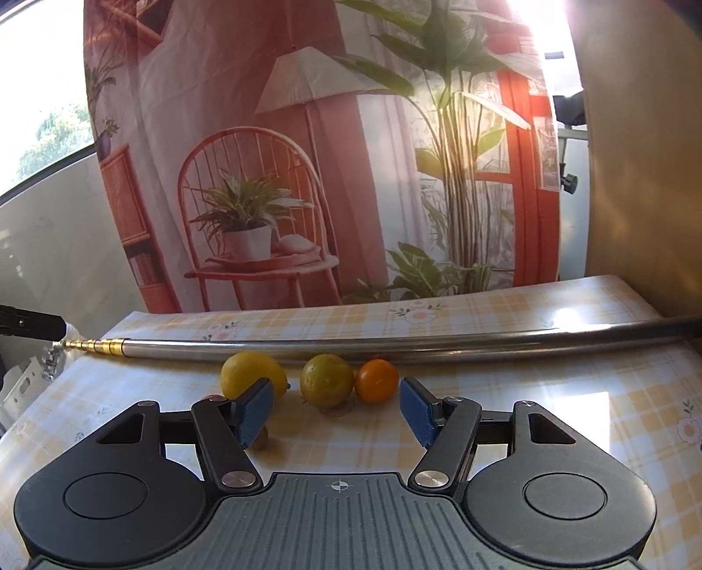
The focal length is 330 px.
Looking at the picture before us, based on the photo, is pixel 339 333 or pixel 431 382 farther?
pixel 339 333

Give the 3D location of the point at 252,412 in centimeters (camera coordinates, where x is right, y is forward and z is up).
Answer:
(-2.8, 10.3, -3.5)

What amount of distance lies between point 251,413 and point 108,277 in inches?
56.16

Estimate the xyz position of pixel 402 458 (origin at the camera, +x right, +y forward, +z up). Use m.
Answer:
(0.049, 0.225, -0.112)

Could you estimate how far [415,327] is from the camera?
0.381 m

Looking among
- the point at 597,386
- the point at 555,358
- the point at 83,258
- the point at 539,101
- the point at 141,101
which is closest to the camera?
the point at 597,386

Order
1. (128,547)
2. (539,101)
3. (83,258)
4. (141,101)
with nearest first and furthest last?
(128,547) < (539,101) < (141,101) < (83,258)

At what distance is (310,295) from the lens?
0.826 m

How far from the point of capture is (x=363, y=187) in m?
0.660

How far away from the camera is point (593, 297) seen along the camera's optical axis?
34.4 cm

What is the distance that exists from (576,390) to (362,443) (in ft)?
0.640

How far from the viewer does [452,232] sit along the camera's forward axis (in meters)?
0.645

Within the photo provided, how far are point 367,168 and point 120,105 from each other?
30.76 inches

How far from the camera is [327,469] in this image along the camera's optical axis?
22.9 cm

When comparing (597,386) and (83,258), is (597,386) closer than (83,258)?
Yes

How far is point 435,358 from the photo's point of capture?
11.75 inches

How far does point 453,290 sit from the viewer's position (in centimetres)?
69.8

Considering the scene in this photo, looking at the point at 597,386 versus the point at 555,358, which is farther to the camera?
the point at 555,358

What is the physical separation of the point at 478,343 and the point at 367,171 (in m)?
0.476

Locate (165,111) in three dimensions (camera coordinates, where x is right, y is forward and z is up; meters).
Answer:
(-0.451, 0.668, 0.516)

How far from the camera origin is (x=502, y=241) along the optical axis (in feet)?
1.998

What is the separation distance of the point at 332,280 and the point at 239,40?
628 mm

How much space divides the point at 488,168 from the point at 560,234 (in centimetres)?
20.6
